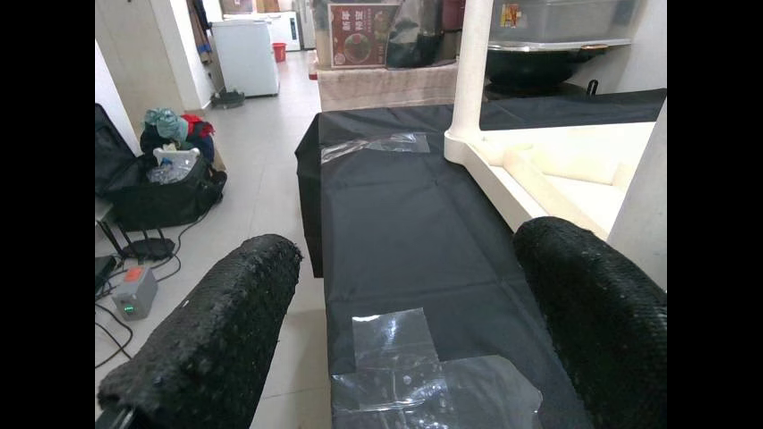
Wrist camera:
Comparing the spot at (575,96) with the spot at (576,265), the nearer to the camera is the spot at (576,265).
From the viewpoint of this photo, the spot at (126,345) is 43.0 in away.
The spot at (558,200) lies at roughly 13.6 in from the camera.
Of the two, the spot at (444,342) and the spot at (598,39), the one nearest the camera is the spot at (444,342).
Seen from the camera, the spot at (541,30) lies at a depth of 33.0 in.
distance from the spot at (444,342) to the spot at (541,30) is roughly 33.2 in
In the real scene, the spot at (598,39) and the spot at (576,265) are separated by 39.7 in, point to point.
